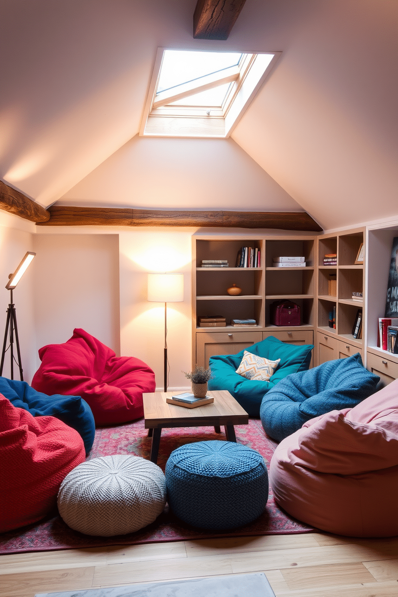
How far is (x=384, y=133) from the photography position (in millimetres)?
3125

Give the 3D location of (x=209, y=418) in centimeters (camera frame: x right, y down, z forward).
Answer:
(8, 85, 329)

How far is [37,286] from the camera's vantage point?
545cm

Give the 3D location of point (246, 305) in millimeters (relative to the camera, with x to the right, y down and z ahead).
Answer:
(597, 92, 5801)

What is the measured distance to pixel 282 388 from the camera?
3986 millimetres

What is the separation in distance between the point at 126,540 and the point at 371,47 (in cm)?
292

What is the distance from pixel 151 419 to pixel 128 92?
2.40 m

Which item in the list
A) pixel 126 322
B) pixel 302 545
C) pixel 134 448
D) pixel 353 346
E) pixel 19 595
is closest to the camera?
pixel 19 595

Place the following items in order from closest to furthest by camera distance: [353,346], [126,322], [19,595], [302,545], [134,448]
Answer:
[19,595], [302,545], [134,448], [353,346], [126,322]

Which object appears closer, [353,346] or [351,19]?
[351,19]

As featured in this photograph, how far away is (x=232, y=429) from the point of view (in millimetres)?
3418

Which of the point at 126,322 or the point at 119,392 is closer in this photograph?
the point at 119,392

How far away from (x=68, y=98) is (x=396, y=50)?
1906mm

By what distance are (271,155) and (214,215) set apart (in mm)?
952

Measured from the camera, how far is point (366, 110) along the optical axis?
3.05 metres

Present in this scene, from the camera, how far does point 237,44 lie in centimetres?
284

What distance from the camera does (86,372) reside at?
4.49m

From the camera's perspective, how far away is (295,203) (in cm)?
546

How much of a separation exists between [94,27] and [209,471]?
2.38m

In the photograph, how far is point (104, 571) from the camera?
2.16 m

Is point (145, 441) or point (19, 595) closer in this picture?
point (19, 595)

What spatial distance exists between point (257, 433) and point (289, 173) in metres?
2.63

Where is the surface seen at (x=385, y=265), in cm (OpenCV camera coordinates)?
(170, -30, 423)
